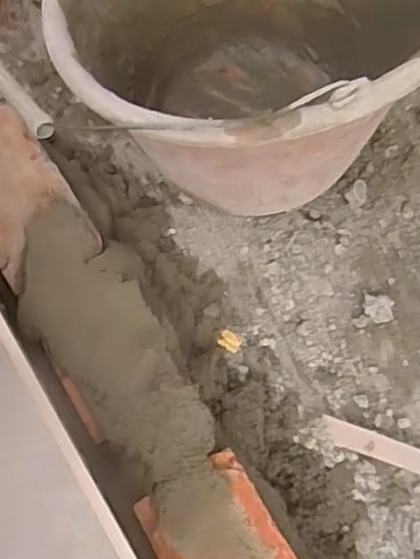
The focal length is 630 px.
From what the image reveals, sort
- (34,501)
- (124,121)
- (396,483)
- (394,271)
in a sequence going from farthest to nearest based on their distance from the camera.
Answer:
(394,271) → (396,483) → (34,501) → (124,121)

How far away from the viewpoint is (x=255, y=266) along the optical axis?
22.33 inches

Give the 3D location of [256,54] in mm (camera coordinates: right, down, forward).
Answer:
(45, -224, 625)

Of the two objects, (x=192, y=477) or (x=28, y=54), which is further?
(x=28, y=54)

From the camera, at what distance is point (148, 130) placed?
1.245 feet

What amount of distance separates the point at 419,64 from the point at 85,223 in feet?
0.824

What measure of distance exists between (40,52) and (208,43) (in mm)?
176

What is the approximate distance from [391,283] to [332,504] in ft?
0.647

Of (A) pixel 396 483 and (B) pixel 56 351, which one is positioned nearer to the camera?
(B) pixel 56 351

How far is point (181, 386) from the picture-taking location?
447 mm

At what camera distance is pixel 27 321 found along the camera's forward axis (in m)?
0.448

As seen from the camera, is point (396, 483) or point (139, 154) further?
point (139, 154)

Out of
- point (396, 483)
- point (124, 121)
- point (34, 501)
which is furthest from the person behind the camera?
point (396, 483)

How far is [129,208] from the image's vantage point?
1.833 ft

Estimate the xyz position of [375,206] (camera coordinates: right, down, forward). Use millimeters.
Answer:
(151, -68, 597)

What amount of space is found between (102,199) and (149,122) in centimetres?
16.8

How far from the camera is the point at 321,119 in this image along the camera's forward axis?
367 mm

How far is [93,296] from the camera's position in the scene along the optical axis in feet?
1.514

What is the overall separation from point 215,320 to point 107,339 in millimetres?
120

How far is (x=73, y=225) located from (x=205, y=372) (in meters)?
0.157

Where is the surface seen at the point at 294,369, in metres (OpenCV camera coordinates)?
(0.069, 0.074, 0.540)

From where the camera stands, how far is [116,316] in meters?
0.458

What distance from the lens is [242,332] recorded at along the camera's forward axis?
0.543 m
